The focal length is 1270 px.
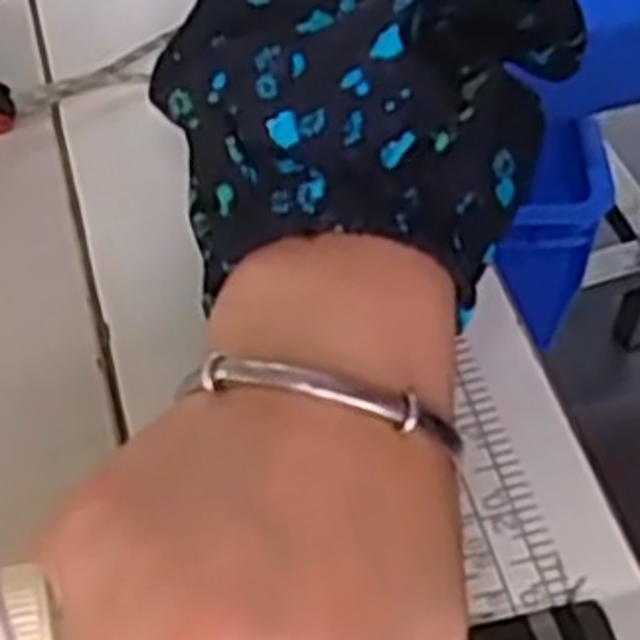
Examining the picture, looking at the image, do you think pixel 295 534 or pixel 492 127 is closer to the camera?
pixel 295 534

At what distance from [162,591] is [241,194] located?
0.345 ft

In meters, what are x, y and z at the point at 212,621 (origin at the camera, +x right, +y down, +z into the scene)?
(-0.021, 0.057, 0.243)

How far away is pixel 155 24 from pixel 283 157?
0.146 metres

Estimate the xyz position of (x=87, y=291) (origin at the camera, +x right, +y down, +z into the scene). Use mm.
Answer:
(-68, -8, 365)

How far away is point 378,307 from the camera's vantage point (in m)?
0.289

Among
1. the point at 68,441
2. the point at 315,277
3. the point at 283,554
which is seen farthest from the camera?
the point at 68,441

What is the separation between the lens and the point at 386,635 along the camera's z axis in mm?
252

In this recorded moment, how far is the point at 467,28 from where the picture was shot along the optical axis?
13.66 inches

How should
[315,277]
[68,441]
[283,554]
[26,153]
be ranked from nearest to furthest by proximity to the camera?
[283,554] → [315,277] → [68,441] → [26,153]

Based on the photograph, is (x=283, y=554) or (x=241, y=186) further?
(x=241, y=186)

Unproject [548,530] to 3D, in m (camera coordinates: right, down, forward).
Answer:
(0.055, 0.051, 0.321)

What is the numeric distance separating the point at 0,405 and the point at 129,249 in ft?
0.199

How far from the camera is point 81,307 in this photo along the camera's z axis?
14.27 inches

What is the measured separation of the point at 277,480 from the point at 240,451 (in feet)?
0.034

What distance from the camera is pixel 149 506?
259 mm

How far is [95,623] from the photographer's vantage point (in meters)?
0.251

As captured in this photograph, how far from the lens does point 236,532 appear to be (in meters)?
0.256

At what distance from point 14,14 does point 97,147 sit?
3.08 inches

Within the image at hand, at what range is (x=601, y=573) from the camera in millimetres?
314

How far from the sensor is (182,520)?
0.841 ft

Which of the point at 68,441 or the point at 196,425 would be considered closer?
the point at 196,425

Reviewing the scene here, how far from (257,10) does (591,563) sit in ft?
0.526
